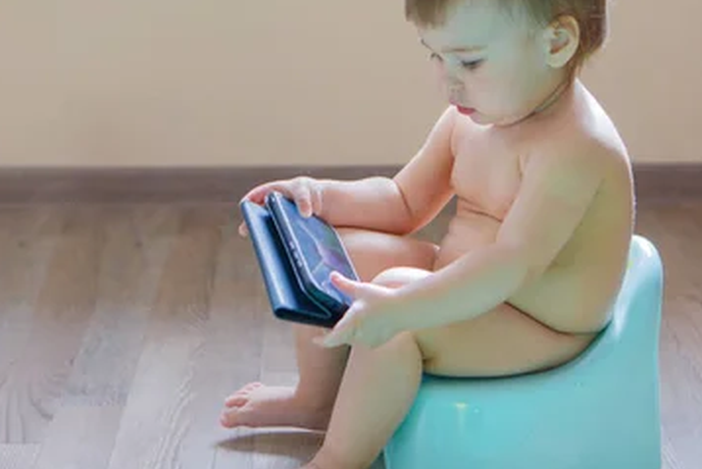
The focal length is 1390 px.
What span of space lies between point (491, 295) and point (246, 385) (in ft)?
1.35

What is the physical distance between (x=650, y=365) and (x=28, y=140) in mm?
1091

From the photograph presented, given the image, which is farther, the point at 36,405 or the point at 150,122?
the point at 150,122

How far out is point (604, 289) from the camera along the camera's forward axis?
1.28 m

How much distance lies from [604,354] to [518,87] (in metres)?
0.26

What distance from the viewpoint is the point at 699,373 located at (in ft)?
5.16

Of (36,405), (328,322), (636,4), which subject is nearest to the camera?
(328,322)

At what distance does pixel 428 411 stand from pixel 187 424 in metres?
0.32

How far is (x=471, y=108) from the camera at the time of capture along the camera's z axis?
1245 millimetres

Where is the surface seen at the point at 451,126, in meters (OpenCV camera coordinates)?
(0.10, -0.11, 1.37)

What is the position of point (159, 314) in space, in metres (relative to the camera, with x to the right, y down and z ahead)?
(-0.24, 0.10, 1.71)

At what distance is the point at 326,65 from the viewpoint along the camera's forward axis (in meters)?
2.04

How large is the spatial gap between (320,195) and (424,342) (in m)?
0.22

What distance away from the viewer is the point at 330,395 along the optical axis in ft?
4.67

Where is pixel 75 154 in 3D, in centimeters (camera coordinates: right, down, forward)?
(-41, -12, 207)

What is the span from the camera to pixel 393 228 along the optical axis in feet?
4.64

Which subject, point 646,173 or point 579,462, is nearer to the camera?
point 579,462

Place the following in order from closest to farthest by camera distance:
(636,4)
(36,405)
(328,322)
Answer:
(328,322)
(36,405)
(636,4)

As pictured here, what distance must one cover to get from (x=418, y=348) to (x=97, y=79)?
0.96m

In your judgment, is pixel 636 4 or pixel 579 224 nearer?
pixel 579 224

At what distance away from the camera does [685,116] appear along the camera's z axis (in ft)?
6.85

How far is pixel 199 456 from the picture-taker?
1.40 metres

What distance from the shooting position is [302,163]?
2.08m
